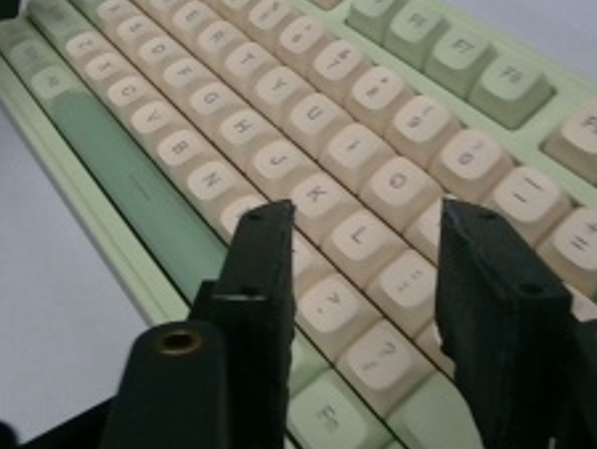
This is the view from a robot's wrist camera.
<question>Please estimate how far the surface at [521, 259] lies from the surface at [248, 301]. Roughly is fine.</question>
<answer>0.04 meters</answer>
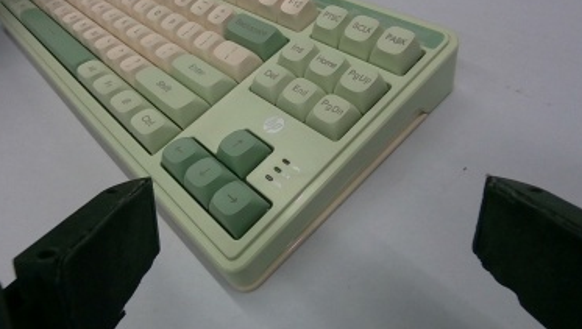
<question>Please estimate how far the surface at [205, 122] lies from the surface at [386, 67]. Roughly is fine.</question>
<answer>0.09 meters</answer>
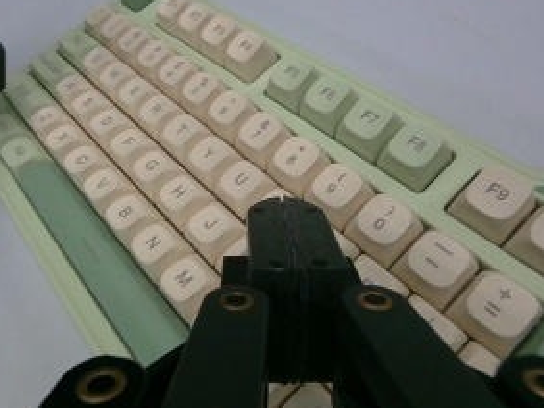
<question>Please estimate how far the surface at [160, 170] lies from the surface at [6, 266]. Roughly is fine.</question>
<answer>0.09 meters</answer>
